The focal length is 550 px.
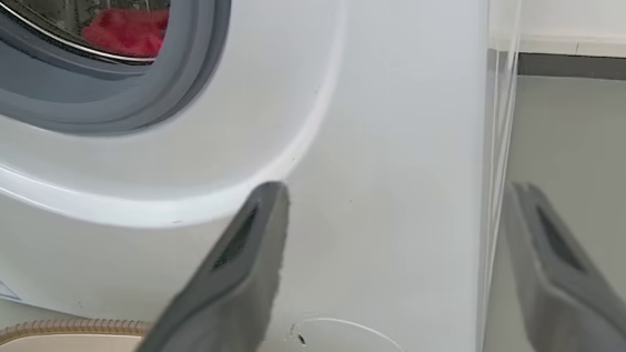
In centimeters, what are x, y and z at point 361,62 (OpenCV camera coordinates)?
(2.3, -5.6, 26.8)

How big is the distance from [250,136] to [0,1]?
280 mm

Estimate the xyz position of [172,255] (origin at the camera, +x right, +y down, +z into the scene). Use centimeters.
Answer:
(-11.5, 6.5, 47.3)

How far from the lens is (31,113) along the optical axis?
43.3 cm

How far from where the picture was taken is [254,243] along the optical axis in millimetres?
94

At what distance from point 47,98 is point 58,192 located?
96 mm

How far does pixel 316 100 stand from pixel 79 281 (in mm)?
388

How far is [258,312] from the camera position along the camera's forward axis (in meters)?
0.090

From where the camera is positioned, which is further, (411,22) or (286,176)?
(286,176)

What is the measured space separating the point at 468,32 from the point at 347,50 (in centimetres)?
6.0

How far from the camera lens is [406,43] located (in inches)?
9.92

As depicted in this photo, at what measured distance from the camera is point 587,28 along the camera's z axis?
2.615 feet

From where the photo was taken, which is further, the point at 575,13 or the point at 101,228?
the point at 575,13

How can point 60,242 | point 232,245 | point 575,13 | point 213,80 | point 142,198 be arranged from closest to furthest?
point 232,245
point 213,80
point 142,198
point 60,242
point 575,13

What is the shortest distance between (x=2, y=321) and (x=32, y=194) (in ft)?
1.013

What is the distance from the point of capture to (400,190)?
324mm

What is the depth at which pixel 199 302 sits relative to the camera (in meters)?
0.083

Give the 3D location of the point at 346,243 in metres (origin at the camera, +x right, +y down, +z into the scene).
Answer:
(0.023, 0.046, 0.380)

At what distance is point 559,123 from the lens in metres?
0.786

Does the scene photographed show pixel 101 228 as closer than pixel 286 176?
No

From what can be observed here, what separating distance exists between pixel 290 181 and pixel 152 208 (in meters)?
0.152

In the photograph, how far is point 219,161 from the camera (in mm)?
395

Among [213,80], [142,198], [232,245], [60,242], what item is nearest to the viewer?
[232,245]
